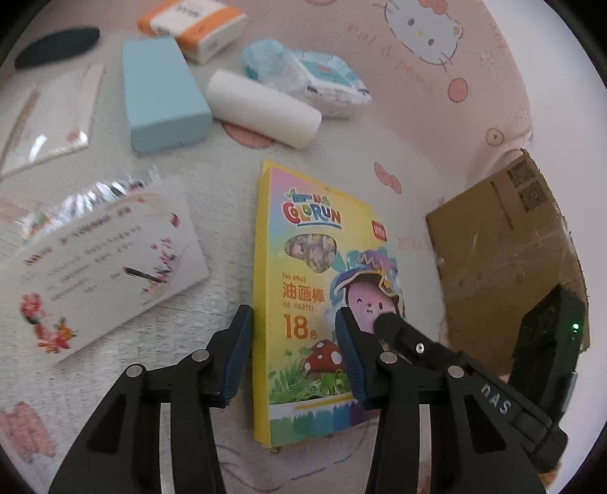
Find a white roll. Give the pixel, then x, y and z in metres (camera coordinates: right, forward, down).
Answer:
(264, 108), at (-0.028, 0.159, -0.115)

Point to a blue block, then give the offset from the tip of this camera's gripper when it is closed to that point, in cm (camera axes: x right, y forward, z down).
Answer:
(163, 95), offset (-9.4, -1.6, -14.5)

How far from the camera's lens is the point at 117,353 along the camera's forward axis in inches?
3.11

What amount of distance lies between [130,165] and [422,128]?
490mm

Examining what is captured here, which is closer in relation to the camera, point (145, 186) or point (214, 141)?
point (145, 186)

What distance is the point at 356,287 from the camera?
0.151 metres

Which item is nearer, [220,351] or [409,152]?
[220,351]

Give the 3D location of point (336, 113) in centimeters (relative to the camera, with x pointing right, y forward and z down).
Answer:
(4.5, 24.4, -16.9)

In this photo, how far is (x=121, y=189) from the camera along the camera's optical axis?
0.108 meters

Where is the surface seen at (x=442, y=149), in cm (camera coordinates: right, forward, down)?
(32.5, 42.1, -23.7)

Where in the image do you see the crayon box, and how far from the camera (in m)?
[304,304], 0.125 m

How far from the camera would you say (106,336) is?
7.8 cm

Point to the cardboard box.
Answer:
(505,243)

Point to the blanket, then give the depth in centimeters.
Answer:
(213, 304), 11.7 centimeters

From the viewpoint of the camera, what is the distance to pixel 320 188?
170 mm

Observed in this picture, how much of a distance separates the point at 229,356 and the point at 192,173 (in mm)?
120

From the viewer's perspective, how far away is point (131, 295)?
0.086 metres

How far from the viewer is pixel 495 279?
0.199 m

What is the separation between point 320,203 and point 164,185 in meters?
0.104

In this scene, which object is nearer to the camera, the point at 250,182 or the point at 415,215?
the point at 250,182

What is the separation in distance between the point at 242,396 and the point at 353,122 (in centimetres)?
34.4

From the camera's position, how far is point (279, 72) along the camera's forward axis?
18.4 cm
